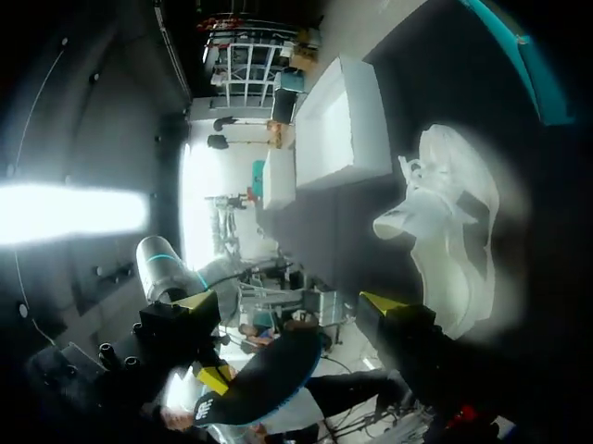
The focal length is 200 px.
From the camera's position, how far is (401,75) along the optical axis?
0.26 meters

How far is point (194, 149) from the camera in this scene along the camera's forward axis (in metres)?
4.03

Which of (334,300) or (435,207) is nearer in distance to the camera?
(435,207)

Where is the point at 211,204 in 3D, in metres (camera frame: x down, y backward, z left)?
(-0.159, -1.614, 0.691)

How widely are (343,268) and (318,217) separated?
0.26m

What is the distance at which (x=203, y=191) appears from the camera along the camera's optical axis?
4.15 meters

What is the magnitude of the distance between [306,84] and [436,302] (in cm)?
358.1

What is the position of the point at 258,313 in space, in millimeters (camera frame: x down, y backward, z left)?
(1154, -2297, 404)

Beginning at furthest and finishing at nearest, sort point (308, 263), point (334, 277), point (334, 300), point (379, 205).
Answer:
1. point (334, 300)
2. point (308, 263)
3. point (334, 277)
4. point (379, 205)

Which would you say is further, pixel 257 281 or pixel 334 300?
pixel 257 281

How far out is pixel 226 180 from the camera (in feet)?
13.86

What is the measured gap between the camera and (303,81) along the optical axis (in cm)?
285.9

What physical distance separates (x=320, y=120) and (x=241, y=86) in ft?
14.11

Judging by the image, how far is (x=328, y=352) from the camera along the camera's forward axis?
94.46 inches

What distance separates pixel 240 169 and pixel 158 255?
4.24 m

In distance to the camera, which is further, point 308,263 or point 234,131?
point 234,131

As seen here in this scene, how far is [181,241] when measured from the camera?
412.2cm

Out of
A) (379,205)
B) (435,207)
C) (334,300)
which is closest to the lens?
(435,207)

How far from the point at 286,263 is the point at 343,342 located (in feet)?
5.50

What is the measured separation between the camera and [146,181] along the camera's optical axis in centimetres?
328.1

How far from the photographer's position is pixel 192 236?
417.6cm

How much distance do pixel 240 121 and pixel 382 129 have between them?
4610mm

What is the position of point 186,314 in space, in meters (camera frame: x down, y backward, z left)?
(0.039, -0.069, 0.044)
